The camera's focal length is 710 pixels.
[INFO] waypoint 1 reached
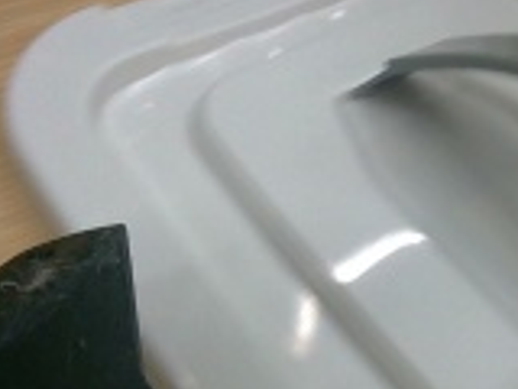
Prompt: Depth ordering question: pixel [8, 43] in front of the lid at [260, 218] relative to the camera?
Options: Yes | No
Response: No

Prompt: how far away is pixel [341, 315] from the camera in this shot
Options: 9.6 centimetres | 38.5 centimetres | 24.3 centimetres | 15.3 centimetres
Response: 15.3 centimetres

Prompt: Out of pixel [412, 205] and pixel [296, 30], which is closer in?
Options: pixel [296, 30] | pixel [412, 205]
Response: pixel [412, 205]

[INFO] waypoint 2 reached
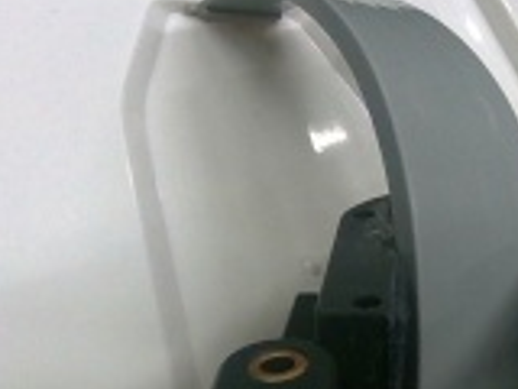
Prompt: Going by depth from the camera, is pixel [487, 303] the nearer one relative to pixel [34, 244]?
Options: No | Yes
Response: Yes

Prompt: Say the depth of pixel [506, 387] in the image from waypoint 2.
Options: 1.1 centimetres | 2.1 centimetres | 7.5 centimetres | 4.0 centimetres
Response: 7.5 centimetres

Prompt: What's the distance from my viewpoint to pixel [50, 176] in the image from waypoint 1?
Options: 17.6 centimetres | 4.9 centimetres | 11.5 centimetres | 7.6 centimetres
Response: 17.6 centimetres

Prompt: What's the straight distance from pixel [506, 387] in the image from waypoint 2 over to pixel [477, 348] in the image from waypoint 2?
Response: 0.6 centimetres

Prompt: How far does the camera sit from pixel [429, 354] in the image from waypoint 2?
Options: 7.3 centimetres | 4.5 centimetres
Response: 7.3 centimetres

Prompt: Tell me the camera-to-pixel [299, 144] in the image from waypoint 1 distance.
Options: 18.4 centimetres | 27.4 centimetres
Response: 18.4 centimetres

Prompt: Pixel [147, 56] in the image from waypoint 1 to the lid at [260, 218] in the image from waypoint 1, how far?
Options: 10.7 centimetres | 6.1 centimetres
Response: 6.1 centimetres

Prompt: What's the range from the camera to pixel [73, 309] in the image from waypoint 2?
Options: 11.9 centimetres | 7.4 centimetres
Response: 11.9 centimetres

